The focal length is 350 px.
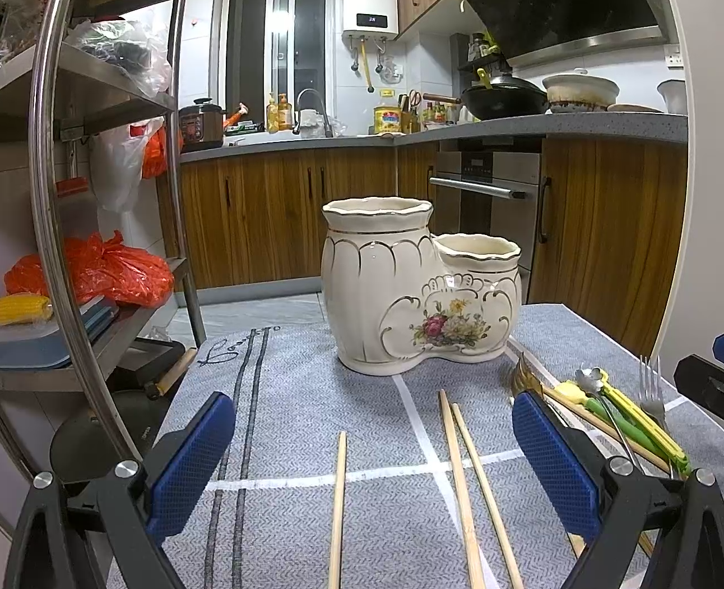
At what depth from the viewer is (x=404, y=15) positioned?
62.33 inches

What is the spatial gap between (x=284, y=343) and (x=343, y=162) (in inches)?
56.90

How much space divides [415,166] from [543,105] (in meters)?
0.620

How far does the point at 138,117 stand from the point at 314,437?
2.966ft

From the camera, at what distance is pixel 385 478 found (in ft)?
0.592

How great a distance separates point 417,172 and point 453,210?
375 mm

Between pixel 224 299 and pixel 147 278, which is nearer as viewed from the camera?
pixel 147 278

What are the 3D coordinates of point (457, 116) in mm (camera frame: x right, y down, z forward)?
(551, -1038, 1772)

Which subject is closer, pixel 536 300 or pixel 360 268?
pixel 360 268

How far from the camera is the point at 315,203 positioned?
1640mm

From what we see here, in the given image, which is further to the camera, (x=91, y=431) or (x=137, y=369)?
(x=137, y=369)

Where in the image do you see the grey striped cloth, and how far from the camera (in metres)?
(286, 382), 0.270 metres

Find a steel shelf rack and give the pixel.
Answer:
(46, 168)

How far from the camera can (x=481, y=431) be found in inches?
8.35

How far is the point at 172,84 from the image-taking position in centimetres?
66.4

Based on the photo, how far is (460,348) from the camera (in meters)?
0.284

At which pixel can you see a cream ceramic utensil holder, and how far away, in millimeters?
(409, 292), 246 millimeters

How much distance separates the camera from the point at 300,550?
13.4 cm

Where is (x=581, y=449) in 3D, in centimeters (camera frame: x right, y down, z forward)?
(5.7, 4.0, 7.1)

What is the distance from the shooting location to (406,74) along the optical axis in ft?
6.321
